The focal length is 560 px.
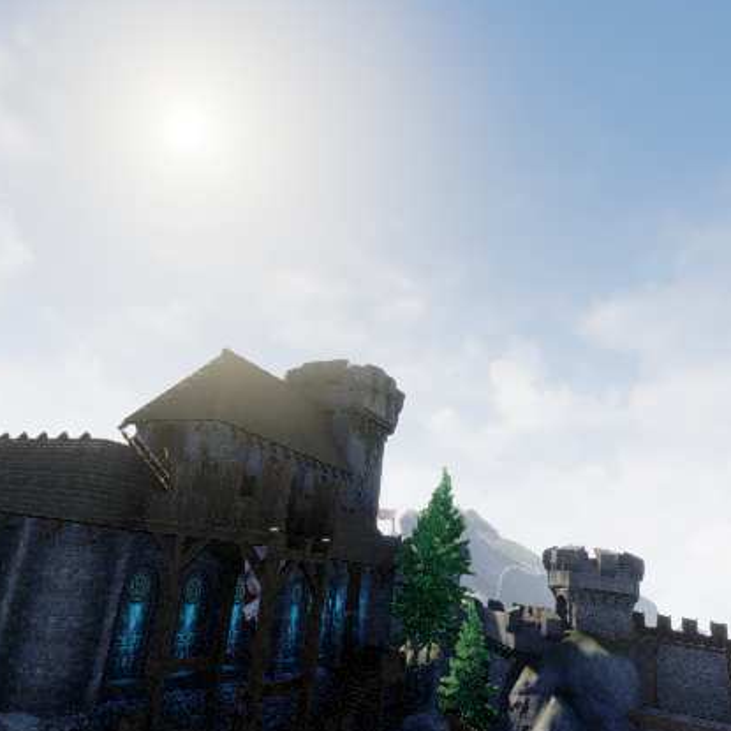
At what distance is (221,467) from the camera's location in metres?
18.6

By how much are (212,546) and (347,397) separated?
24279mm

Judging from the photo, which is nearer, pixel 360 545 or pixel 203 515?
pixel 203 515

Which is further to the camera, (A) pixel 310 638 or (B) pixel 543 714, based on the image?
(B) pixel 543 714

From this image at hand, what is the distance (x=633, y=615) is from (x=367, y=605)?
30.5 metres

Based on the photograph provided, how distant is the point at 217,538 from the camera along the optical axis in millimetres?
17698

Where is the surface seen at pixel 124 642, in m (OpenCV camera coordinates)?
(-8.92, 10.24, 19.66)

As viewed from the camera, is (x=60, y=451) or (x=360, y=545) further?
(x=360, y=545)

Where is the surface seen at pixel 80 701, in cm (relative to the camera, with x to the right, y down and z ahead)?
(-958, 1132, 1773)

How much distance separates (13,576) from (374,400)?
29.9 meters

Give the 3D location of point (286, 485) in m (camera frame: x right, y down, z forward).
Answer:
(-2.55, 3.82, 17.23)

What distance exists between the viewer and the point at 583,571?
51322 millimetres

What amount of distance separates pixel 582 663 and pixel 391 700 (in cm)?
1881

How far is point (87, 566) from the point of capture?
60.6ft

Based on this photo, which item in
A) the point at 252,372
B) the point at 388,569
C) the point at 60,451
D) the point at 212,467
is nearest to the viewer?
the point at 60,451

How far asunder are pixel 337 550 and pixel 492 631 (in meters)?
32.8

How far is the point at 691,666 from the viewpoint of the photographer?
48985 mm

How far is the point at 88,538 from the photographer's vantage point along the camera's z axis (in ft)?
59.5

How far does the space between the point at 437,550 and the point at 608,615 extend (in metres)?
22.3

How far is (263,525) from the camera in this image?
17135 mm

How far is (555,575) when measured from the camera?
54643 millimetres

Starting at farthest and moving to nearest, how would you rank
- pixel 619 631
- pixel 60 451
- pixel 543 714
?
pixel 619 631 → pixel 543 714 → pixel 60 451

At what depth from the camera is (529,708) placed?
151 ft
